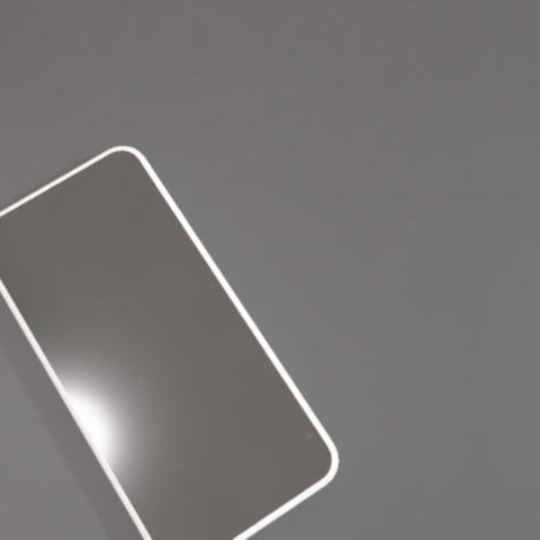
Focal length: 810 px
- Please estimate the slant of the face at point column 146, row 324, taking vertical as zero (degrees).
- 90°
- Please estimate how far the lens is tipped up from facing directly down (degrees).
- 16°
